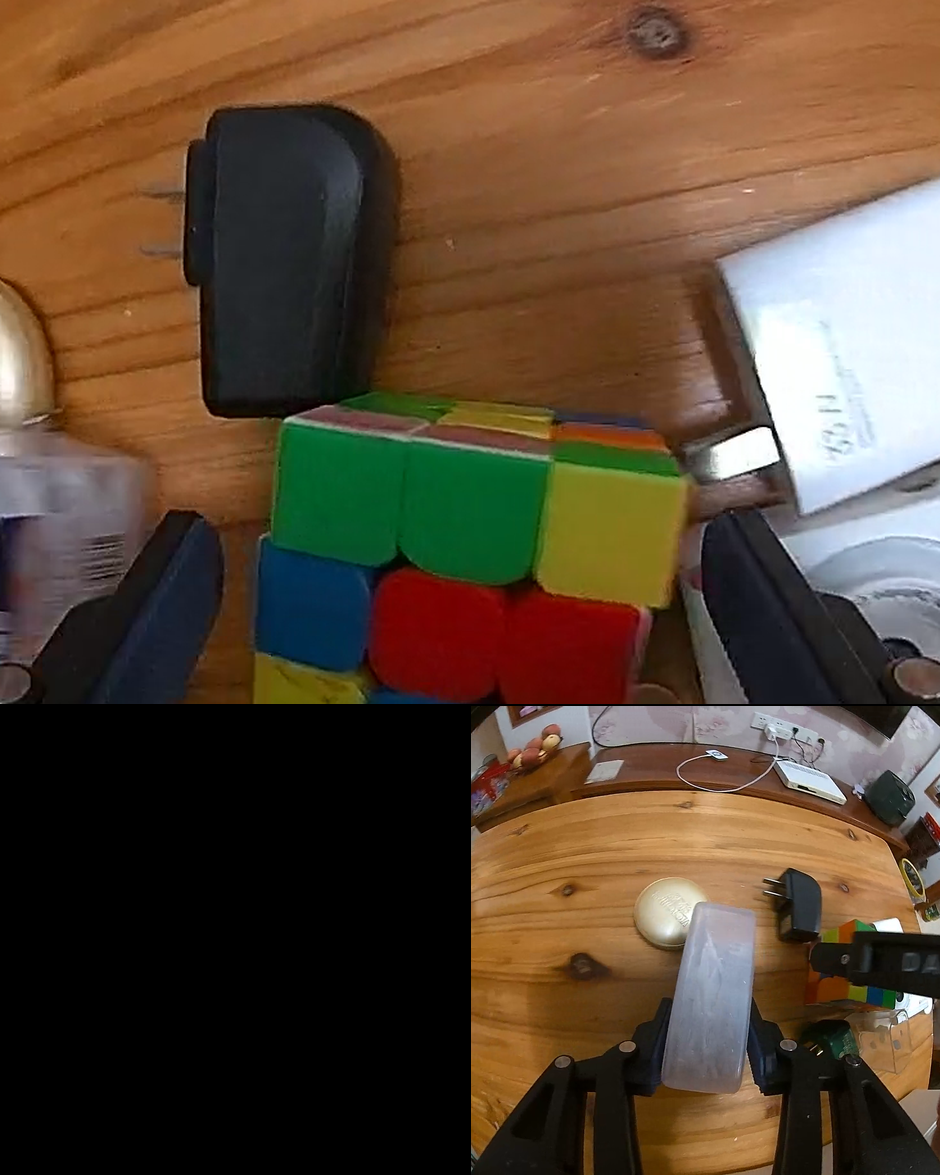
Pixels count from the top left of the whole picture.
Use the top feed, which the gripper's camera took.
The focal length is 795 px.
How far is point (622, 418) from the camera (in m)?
0.14
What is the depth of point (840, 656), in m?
0.07
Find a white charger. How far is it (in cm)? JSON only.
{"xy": [891, 329], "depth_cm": 10.9}
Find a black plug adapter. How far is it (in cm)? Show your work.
Position in the image: (288, 265)
Edges: (181, 261), (391, 261)
Apparent span = 391 - 181 = 210 px
Actual span ≈ 3.8 cm
Distance = focal length * actual span / apparent span = 795 * 3.8 / 210 = 14.4 cm
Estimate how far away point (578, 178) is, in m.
0.14
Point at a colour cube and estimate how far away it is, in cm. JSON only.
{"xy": [455, 599], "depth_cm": 9.3}
